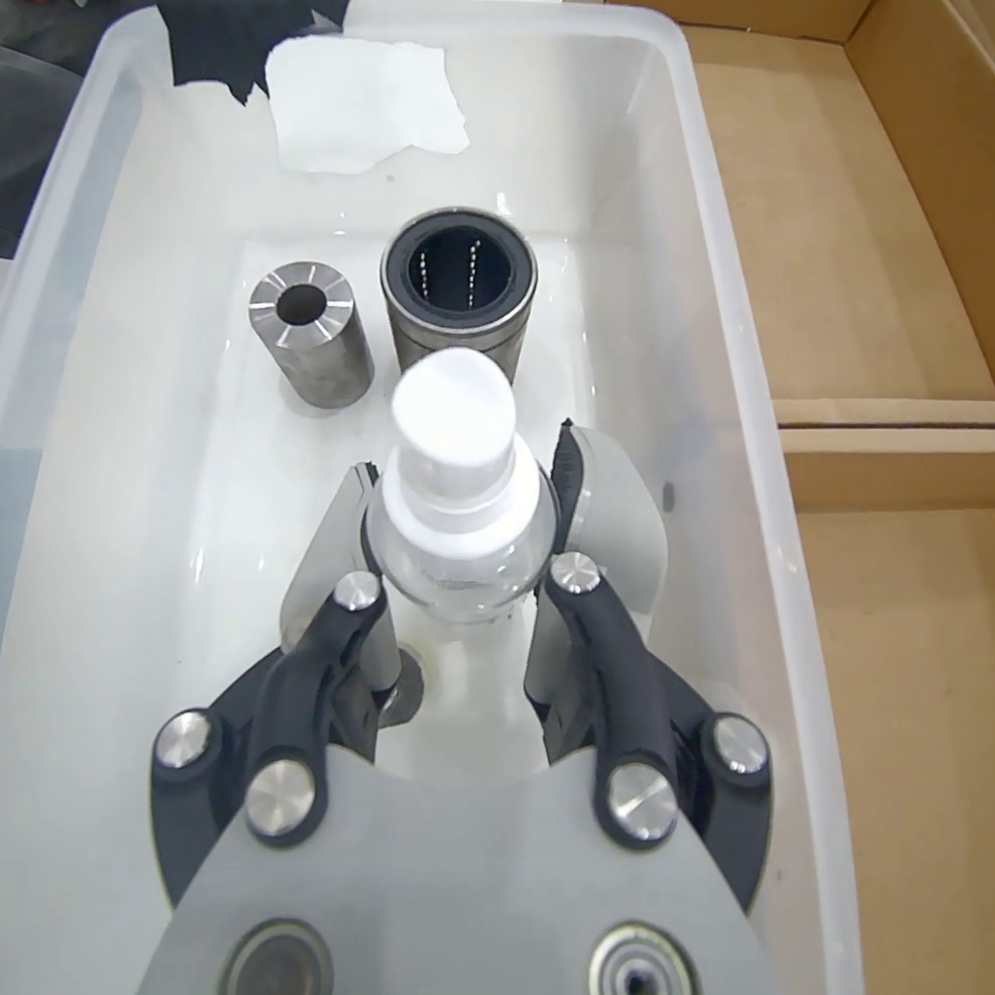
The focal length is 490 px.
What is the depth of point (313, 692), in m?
0.070
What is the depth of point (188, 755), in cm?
6.6
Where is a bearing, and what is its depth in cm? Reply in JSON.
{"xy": [459, 291], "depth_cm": 18.8}
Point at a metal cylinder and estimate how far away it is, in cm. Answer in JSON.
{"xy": [310, 342], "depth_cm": 17.2}
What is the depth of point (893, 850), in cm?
17.0
